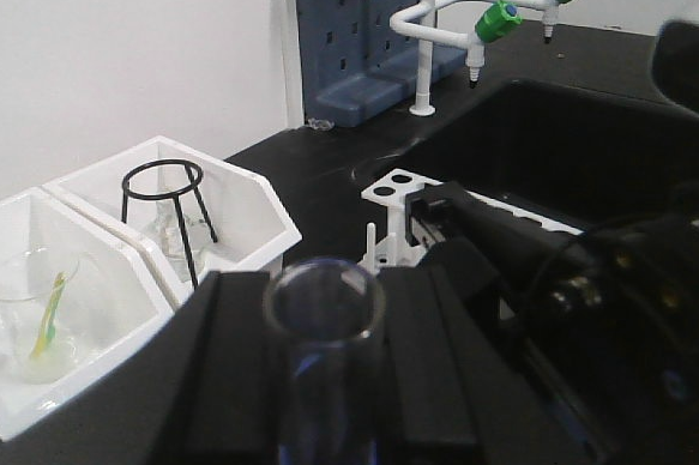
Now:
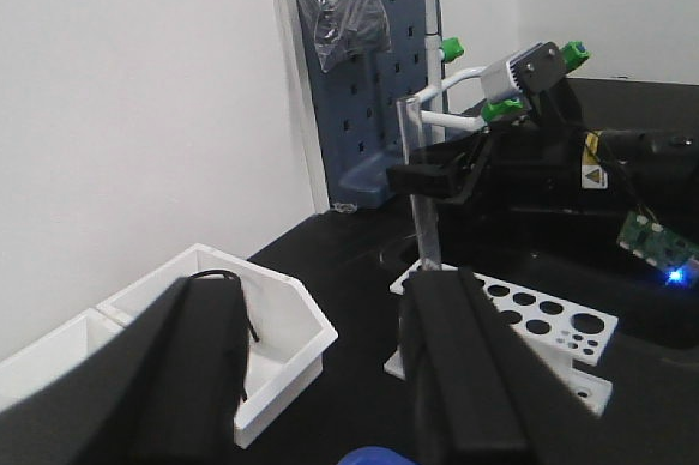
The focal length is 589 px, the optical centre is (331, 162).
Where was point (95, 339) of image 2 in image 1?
[39, 218]
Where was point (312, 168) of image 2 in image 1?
[289, 78]
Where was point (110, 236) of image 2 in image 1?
[64, 116]
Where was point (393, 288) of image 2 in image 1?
[365, 194]
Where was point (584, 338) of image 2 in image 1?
hidden
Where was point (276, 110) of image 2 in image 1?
[256, 9]
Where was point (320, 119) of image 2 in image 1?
[303, 25]
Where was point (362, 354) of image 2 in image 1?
hidden
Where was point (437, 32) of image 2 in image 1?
out of view
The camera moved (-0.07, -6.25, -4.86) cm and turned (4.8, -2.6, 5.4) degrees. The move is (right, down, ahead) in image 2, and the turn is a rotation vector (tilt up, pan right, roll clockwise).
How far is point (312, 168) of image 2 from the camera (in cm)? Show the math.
In image 1: (289, 78)
Lens distortion: small
Corrected for the turn = (289, 78) rotated by (-4.8, 2.6, -5.4) degrees = (311, 131)
Parallax in y = 131 − 168 = -37 px
Pixels from centre = 131 − 162 = -31 px
Depth = (focal length × move down − pixels from centre × move ahead) ÷ parallax = (589 × (-6.25) − (-31) × (-4.86)) ÷ (-37) = (-3681.25 − 150.66) ÷ (-37) = -3831.91 ÷ (-37) = 103.6 cm
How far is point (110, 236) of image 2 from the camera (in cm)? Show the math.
In image 1: (64, 116)
Lens distortion: small
Corrected for the turn = (64, 116) rotated by (-4.8, 2.6, -5.4) degrees = (95, 189)
Parallax in y = 189 − 236 = -47 px
Pixels from centre = 189 − 162 = 27 px
Depth = (focal length × move down − pixels from centre × move ahead) ÷ parallax = (589 × (-6.25) − 27 × (-4.86)) ÷ (-47) = (-3681.25 − (-131.22)) ÷ (-47) = -3550.03 ÷ (-47) = 75.5 cm
